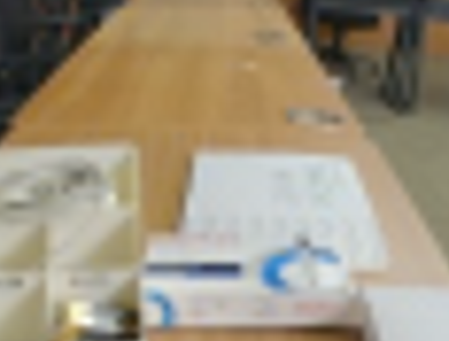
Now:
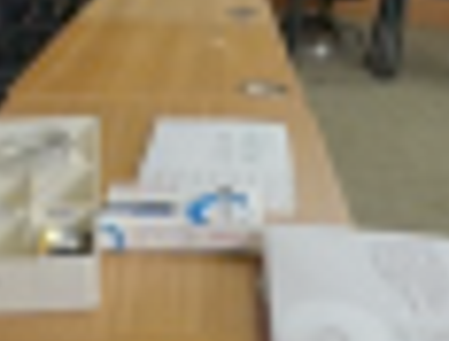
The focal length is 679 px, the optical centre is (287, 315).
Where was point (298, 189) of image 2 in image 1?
[386, 240]
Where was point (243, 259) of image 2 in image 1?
[340, 338]
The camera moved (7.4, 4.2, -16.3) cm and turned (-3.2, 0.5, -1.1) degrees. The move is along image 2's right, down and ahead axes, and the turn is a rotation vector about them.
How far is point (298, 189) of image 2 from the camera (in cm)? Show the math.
Match in image 1: (386, 240)
Lens distortion: small
Corrected for the turn = (386, 240) rotated by (3.2, -0.5, 1.1) degrees = (382, 203)
Shift in x = 382 - 298 = 84 px
Pixels from centre = 382 - 287 = 95 px
Depth = (focal length * move right - pixels from centre * move ahead) / shift = (679 * 7.4 - 95 * (-16.3)) / 84 = (5024.6 - (-1548.5)) / 84 = 6573.1 / 84 = 78.3 cm
